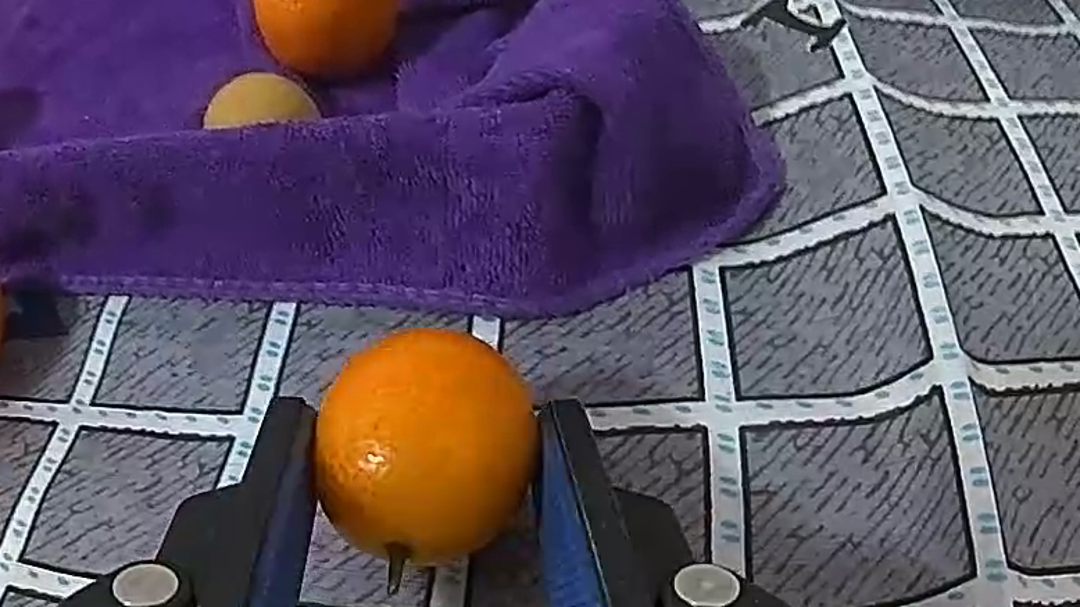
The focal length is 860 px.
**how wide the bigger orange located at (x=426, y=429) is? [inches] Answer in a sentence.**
The bigger orange located at (x=426, y=429) has a width of 1.1 inches.

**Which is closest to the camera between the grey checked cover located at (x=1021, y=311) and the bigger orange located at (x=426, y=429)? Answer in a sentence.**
Checking the grey checked cover located at (x=1021, y=311) against the bigger orange located at (x=426, y=429), the one with less depth is the bigger orange.

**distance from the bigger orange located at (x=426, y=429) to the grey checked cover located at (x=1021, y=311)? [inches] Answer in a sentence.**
Measured point to point, the bigger orange located at (x=426, y=429) and the grey checked cover located at (x=1021, y=311) are 4.4 inches apart.

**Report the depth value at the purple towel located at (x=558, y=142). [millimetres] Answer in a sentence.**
The depth of the purple towel located at (x=558, y=142) is 147 millimetres.

